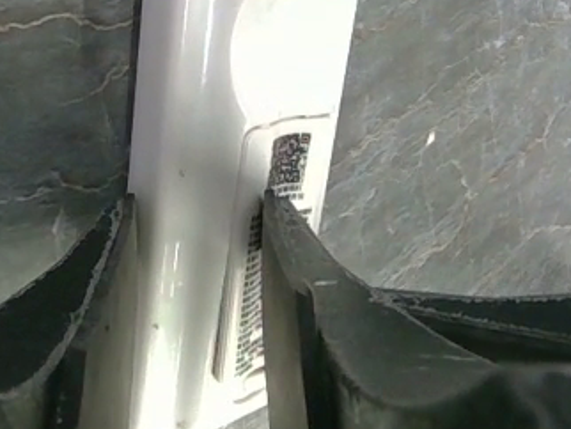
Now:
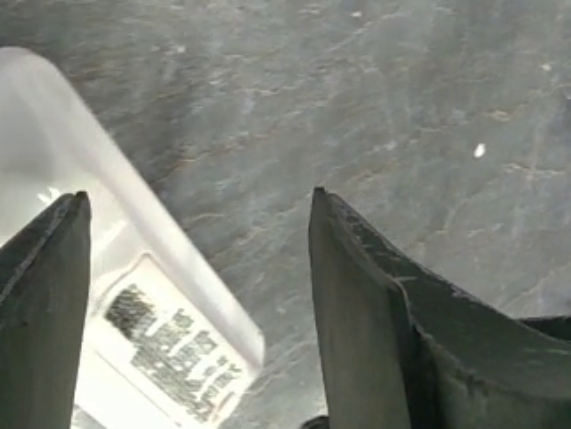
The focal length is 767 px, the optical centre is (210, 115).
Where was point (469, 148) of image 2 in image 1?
[570, 45]
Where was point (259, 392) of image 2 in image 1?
hidden
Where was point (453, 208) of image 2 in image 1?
[552, 113]
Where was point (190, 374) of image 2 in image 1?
hidden
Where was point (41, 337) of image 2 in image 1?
on the gripper
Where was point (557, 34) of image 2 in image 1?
out of view
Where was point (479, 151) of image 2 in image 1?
out of view
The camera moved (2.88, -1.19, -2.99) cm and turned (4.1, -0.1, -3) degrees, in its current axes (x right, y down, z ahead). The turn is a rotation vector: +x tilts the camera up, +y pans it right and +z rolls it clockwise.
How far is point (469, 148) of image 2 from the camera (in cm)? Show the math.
Match in image 1: (570, 45)
Lens distortion: small
With the camera's turn undone = (570, 45) rotated by (-4.1, 0.1, 3) degrees = (572, 119)
Shift in x = 572 - 469 = 103 px
Pixels from centre = 572 - 210 = 362 px
Depth = (focal length · move right - pixels from centre · move ahead) / shift = (767 · 2.88 - 362 · (-2.99)) / 103 = (2208.96 - (-1082.38)) / 103 = 3291.34 / 103 = 32.0 cm
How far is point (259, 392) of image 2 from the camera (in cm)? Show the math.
Match in image 1: hidden, so can't triangulate
Depth by eye ≈ 26.3 cm
